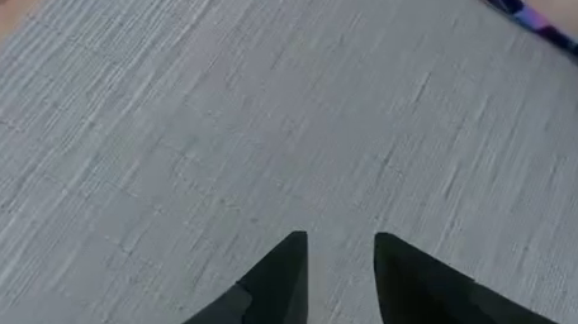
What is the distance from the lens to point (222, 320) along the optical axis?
0.06m

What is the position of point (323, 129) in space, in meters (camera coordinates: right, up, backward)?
(0.020, 0.018, -0.235)

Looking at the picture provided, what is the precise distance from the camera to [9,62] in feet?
0.73

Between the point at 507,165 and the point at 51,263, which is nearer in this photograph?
the point at 51,263

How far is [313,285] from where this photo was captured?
211 mm

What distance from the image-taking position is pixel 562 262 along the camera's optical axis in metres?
0.23

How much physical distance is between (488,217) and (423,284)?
187 mm

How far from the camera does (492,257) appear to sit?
229mm

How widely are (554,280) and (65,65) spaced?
11.86 inches

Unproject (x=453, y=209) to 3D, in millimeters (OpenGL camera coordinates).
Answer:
(95, -28, -233)

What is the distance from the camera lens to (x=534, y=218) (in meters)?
0.24

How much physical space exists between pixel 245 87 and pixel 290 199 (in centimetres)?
6.8

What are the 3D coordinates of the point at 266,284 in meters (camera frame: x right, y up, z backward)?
(-0.004, -0.022, -0.073)

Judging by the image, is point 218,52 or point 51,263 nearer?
point 51,263

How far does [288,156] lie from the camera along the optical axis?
22.8 cm

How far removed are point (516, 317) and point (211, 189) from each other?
0.575ft

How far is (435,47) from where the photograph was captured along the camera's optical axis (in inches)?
10.20

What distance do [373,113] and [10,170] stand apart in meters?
0.19

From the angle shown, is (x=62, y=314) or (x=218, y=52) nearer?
(x=62, y=314)

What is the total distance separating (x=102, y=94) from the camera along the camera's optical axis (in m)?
0.22

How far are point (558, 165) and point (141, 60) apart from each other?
0.848 feet
